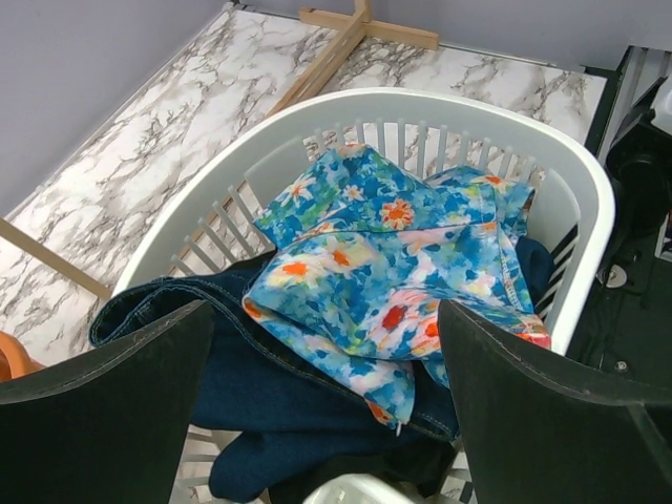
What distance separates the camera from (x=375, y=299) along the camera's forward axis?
0.316 metres

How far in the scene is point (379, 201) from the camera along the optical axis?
33.5cm

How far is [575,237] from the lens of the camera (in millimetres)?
322

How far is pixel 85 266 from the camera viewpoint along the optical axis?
1.803 feet

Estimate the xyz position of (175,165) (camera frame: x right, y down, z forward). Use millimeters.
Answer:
(-247, -139, 622)

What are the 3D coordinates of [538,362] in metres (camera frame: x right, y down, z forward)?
(0.042, 0.022, 0.085)

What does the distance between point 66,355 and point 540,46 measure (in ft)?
2.672

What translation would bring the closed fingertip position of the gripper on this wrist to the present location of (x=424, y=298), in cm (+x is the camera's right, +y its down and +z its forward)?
(6.8, 1.1, 14.5)

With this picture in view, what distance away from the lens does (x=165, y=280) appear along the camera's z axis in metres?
0.301

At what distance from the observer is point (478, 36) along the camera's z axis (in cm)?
69.3

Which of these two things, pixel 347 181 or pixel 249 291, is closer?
pixel 249 291

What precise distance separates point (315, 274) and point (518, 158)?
0.760 feet

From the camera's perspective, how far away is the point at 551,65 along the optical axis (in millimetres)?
629

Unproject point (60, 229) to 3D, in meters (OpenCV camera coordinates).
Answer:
(-0.403, -0.040, 0.590)

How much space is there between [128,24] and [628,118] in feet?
2.455

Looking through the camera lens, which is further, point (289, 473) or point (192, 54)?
point (192, 54)

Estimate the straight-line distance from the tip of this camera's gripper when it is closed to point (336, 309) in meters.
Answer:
0.148

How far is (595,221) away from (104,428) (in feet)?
1.068

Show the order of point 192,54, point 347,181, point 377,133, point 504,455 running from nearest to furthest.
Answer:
1. point 504,455
2. point 347,181
3. point 377,133
4. point 192,54

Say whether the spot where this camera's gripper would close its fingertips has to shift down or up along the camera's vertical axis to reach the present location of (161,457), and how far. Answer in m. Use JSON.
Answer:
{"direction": "down", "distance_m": 0.034}

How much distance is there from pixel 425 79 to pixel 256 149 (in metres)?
0.363

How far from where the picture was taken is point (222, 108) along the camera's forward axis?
0.672 m

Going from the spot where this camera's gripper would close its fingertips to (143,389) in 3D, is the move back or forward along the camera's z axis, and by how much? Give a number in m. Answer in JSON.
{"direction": "back", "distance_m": 0.051}

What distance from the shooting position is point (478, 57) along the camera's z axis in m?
0.648

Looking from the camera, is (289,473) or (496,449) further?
(289,473)

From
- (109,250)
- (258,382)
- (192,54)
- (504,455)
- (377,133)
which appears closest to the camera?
(504,455)

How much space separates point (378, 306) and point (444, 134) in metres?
0.200
